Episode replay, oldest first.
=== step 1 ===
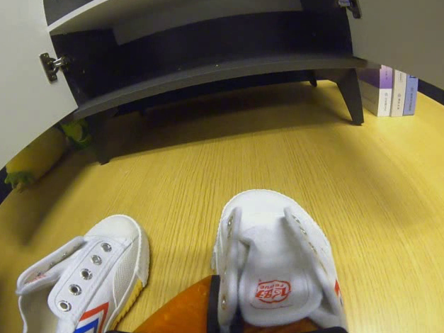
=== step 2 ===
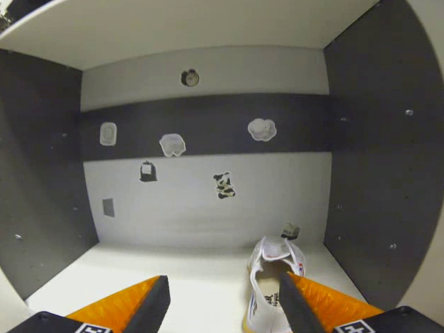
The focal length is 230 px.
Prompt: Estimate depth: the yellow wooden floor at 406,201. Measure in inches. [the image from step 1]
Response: 7.4

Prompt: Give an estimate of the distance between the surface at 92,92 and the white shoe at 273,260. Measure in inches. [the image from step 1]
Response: 18.0

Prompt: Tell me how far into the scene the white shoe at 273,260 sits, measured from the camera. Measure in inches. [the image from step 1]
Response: 4.4

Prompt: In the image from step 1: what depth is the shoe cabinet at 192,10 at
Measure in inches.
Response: 16.9

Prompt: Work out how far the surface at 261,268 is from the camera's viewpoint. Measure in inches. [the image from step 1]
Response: 4.2

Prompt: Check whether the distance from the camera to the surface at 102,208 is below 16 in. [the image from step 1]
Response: yes

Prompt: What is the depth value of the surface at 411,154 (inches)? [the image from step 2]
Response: 6.4

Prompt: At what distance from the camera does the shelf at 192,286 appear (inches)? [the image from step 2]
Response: 11.8

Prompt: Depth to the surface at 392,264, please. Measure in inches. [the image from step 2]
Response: 6.9

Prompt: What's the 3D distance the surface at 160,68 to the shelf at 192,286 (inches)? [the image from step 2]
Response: 17.2

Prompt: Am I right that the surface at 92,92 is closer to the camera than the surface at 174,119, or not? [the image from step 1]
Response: yes

